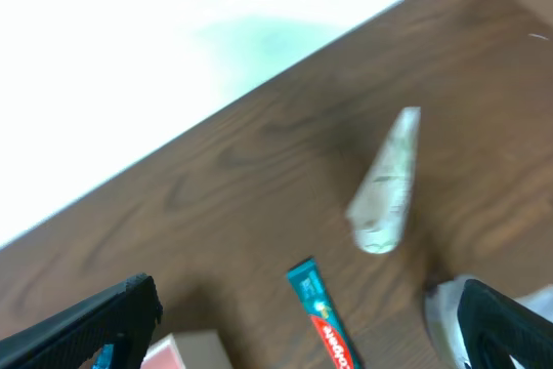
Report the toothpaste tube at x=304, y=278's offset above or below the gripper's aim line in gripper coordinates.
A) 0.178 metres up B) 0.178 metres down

B)

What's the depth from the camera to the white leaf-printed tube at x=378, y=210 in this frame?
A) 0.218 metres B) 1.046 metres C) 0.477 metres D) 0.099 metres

A)

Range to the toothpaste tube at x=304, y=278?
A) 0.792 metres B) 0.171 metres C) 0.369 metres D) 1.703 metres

C)

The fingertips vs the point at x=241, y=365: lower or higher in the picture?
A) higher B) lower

A)

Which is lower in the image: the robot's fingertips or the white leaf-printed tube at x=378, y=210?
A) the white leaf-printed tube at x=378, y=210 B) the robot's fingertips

B)

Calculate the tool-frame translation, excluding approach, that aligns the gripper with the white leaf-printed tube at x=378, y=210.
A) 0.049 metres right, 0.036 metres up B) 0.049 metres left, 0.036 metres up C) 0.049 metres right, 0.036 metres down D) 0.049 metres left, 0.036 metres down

C)

